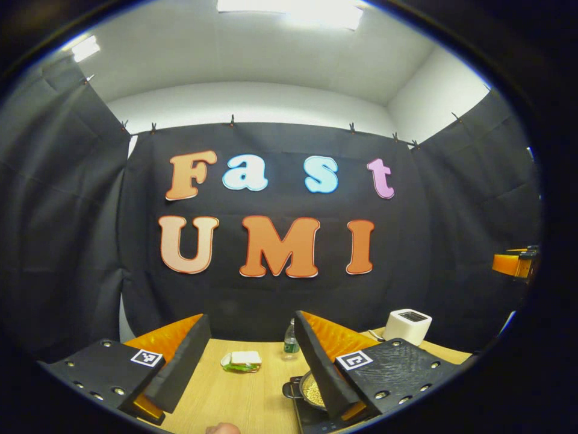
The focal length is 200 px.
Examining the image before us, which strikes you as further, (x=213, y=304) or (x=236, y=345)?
(x=213, y=304)

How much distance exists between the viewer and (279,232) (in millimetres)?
876

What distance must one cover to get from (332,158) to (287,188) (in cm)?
31.6

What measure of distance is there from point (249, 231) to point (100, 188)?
0.837 m

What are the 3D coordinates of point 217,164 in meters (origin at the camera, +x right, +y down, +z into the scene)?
(-0.355, -0.307, 0.901)

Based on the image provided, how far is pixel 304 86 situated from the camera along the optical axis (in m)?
1.634

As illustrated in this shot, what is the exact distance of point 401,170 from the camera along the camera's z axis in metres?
1.017

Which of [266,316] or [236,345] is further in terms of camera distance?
[266,316]

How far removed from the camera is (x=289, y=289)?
838mm

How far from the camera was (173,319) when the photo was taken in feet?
2.413

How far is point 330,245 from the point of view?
0.877 meters

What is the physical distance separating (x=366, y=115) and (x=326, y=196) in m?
1.527

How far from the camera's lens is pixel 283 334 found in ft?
2.610

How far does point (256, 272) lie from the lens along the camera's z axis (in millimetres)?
837

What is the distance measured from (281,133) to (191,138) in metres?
0.510

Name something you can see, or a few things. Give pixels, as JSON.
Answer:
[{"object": "plastic water bottle", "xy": [291, 343]}, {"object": "cooktop", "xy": [315, 422]}]

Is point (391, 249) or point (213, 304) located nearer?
point (213, 304)

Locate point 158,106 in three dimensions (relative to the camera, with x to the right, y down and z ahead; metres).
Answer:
(-1.192, -1.249, 1.251)
